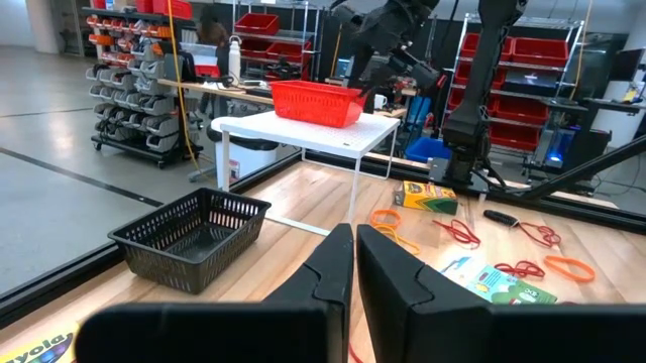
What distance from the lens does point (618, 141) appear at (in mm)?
3341

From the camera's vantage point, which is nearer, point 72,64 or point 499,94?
point 499,94

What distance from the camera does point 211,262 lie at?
33.4cm

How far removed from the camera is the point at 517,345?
0.117 ft

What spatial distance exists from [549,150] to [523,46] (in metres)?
1.144

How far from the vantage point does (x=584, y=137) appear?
310.9cm

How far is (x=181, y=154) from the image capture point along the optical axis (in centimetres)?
290.3

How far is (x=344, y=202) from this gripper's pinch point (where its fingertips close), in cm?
48.8

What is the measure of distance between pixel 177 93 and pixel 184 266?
8.669 ft

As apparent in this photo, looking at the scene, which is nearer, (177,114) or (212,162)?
(177,114)

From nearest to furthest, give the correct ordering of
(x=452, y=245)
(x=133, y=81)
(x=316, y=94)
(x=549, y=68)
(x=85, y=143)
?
1. (x=452, y=245)
2. (x=316, y=94)
3. (x=133, y=81)
4. (x=85, y=143)
5. (x=549, y=68)

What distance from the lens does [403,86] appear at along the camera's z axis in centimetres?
276.0

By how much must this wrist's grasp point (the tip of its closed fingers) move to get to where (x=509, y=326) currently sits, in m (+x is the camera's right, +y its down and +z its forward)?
(0.010, -0.004, -0.075)

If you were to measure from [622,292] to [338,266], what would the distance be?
538mm

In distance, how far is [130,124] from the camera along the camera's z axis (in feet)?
8.936

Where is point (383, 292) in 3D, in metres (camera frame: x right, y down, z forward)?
(0.013, 0.025, 0.074)

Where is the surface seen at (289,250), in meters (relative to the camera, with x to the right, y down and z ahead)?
(-0.048, 0.088, 0.434)

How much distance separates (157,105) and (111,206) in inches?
36.37

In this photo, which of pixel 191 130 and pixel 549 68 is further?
pixel 549 68

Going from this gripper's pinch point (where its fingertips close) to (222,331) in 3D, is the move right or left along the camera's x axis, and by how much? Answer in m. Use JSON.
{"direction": "left", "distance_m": 0.021}

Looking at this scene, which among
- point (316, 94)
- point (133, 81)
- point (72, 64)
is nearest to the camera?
point (316, 94)

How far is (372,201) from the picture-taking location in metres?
0.615

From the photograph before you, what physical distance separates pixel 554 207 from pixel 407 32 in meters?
0.475

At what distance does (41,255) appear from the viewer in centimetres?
156.7

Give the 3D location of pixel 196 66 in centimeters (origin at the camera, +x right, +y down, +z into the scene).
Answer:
(-97.5, -89.5, 245.8)

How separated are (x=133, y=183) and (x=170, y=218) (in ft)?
7.859

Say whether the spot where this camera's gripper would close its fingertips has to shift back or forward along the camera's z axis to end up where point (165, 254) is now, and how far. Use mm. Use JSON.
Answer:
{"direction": "forward", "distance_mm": 207}
